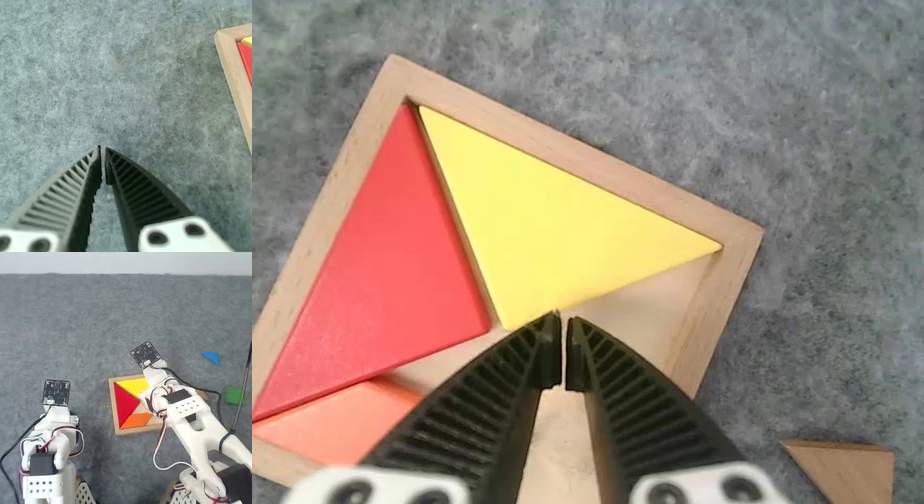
Between the spot at pixel (375,432) and the spot at pixel (517,401), the nearer to the camera turns out to be the spot at pixel (517,401).
In camera coordinates, the yellow triangle located at (546,225) has a depth of 0.14 m.
The yellow triangle located at (546,225) and the spot at pixel (664,203) are 0.04 m apart.
From the lens, the spot at pixel (792,428) is about 0.15 m away.
